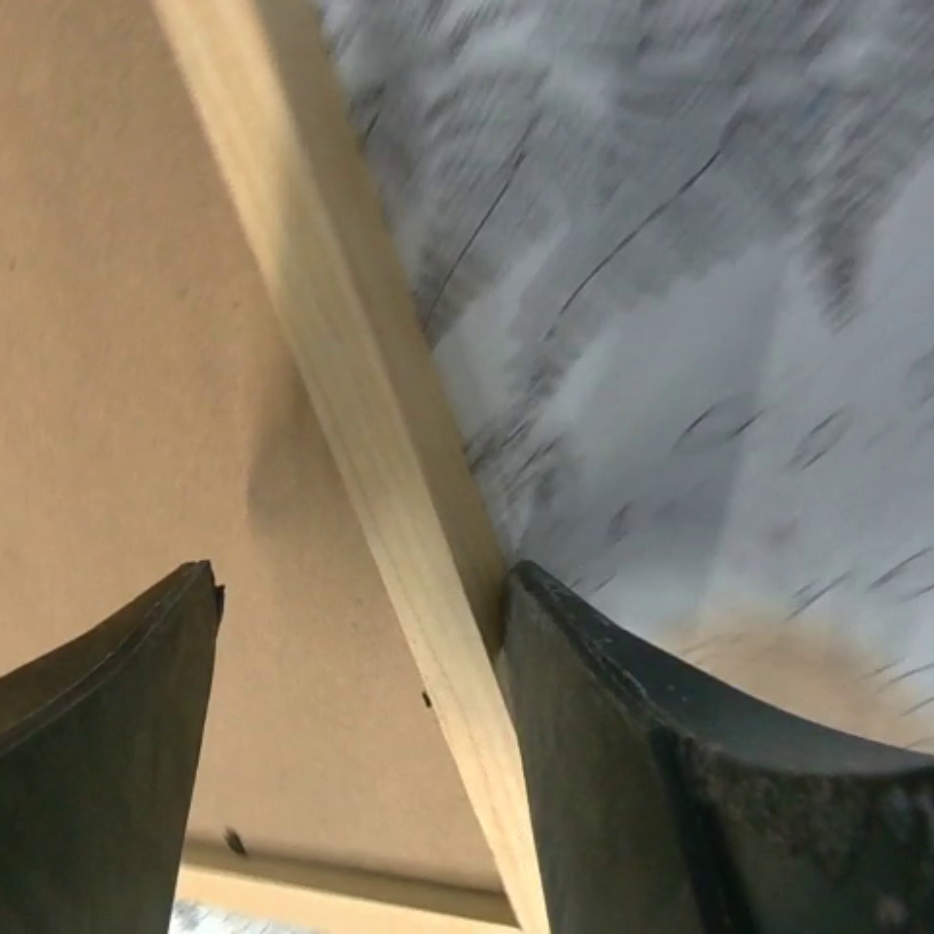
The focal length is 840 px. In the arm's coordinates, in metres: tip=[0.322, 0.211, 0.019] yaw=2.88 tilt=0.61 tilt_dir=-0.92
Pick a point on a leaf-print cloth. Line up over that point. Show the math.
Leaf-print cloth: at (785, 222)
Where the gripper would land: (371, 563)
Gap right in the picture ≈ 0.054 m
Gap up in the picture ≈ 0.065 m
Picture right, in the arm's axes = (cos(yaw), sin(yaw)) = (cos(2.88), sin(2.88)) = (-0.966, 0.259)
Picture up, in the arm's axes = (-sin(yaw), cos(yaw)) = (-0.259, -0.966)
Move = gap right × picture right + gap up × picture up = 0.054 × (-0.966, 0.259) + 0.065 × (-0.259, -0.966) = (-0.069, -0.049) m
Target = tip + move = (0.322, 0.211) + (-0.069, -0.049) = (0.253, 0.162) m
Distance to move = √((-0.069)² + (-0.049)²) = 0.085 m
Already lined up (within 0.02 m)? 0.085 ≥ 0.02, so no
